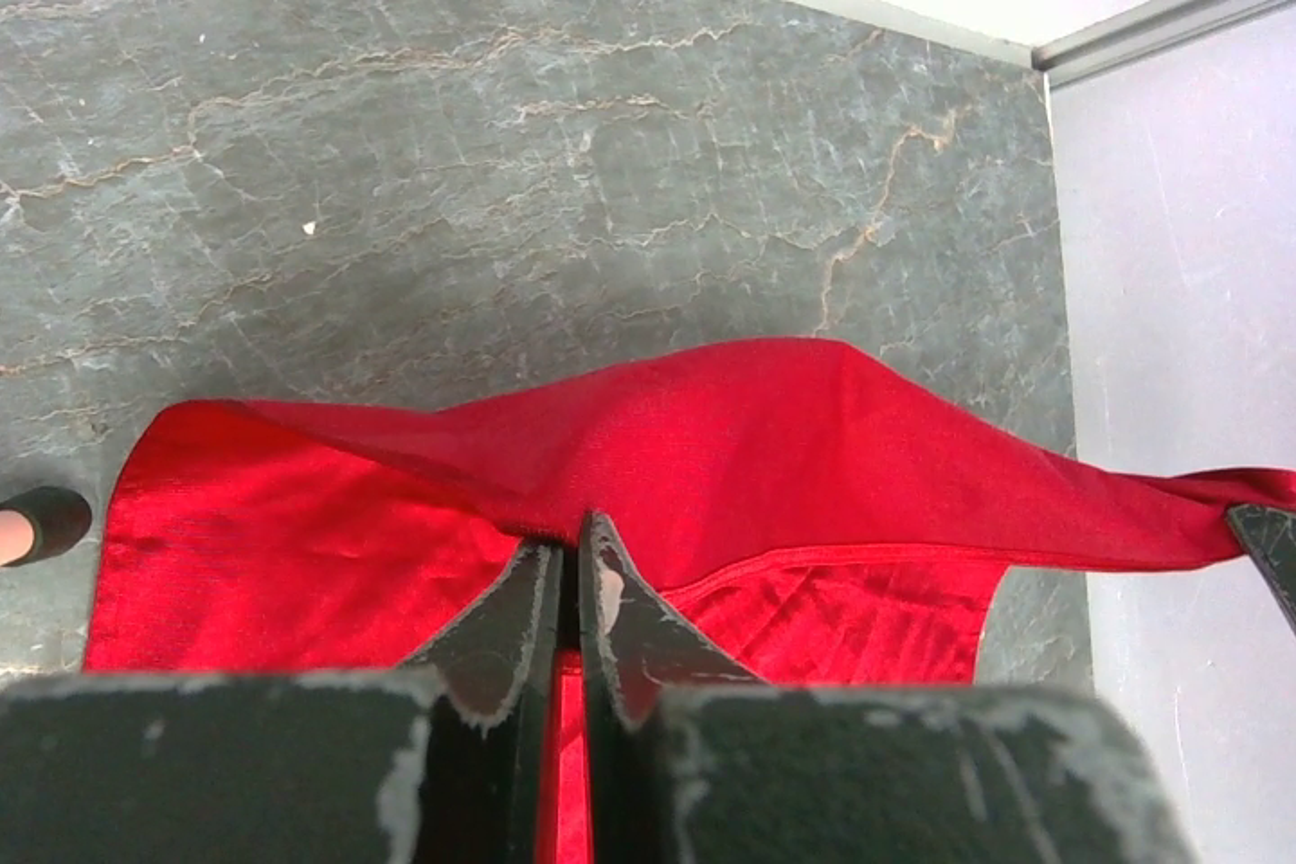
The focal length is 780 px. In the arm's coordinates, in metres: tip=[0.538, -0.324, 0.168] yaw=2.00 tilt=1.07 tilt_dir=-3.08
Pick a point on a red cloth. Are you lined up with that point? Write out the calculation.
Red cloth: at (396, 512)
Where the gripper would land if lowered straight down: (349, 516)
Gap right in the picture: about 0.015 m
Gap up in the picture: about 0.002 m
Picture right, in the arm's axes = (cos(yaw), sin(yaw)) = (cos(2.00), sin(2.00)) = (-0.416, 0.909)
Picture up, in the arm's axes = (-sin(yaw), cos(yaw)) = (-0.909, -0.416)
Move = gap right * picture right + gap up * picture up = 0.015 * (-0.416, 0.909) + 0.002 * (-0.909, -0.416) = (-0.008, 0.013) m
Goal = tip + move = (0.538, -0.324) + (-0.008, 0.013) = (0.530, -0.311) m
Length of the move = sqrt((-0.008)^2 + 0.013^2) = 0.015 m
Lined up (within 0.02 m)? 0.015 < 0.02, so yes
